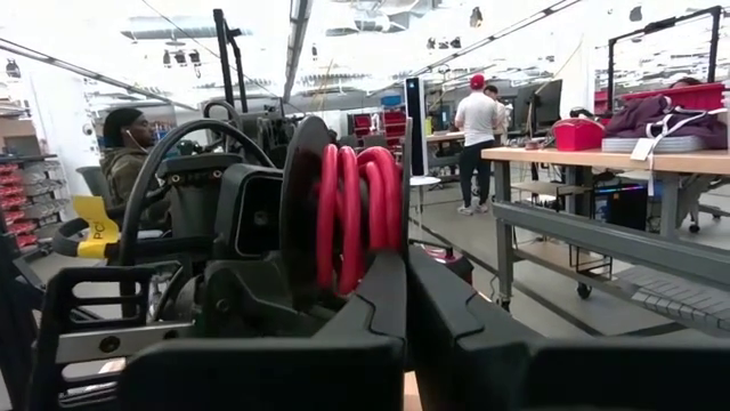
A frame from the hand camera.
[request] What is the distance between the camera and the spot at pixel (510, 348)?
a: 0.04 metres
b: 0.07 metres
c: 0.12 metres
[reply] a
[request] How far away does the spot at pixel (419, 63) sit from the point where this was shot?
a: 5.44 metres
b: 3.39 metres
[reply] a
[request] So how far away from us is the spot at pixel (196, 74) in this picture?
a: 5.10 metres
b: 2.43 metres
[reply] a
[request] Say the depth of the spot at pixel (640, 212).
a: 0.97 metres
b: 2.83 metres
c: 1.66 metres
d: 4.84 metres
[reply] b
